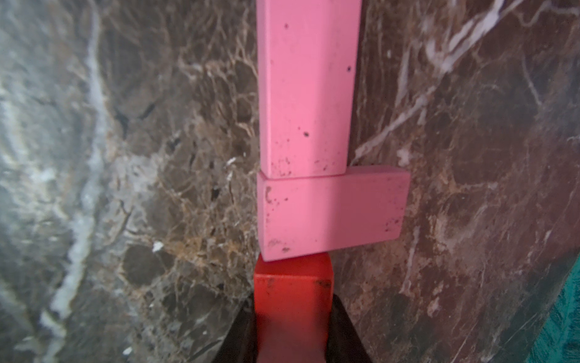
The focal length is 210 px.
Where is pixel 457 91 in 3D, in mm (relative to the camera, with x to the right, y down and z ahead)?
(79, -40, 99)

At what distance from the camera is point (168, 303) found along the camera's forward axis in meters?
0.084

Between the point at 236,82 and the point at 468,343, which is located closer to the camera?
the point at 236,82

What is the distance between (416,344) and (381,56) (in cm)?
17.8

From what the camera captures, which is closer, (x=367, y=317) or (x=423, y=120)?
(x=423, y=120)

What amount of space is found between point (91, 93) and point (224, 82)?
0.037m

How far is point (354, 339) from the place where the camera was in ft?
0.221

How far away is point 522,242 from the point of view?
0.155 m

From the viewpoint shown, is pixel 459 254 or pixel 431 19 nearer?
pixel 431 19

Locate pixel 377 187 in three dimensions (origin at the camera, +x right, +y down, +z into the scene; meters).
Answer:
(0.034, 0.002, 0.082)

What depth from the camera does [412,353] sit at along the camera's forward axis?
0.151 metres

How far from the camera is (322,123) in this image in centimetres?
6.9

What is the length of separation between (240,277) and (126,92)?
0.075 metres

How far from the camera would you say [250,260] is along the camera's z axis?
90mm

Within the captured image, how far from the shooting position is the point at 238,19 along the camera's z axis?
0.217ft

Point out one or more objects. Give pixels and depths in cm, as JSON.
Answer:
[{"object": "red block", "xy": [293, 283], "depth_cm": 7.4}, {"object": "crosswise pink block", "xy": [332, 213], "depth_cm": 7.9}, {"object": "long pink block", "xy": [310, 84], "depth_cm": 6.5}]

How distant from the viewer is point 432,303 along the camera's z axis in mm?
141
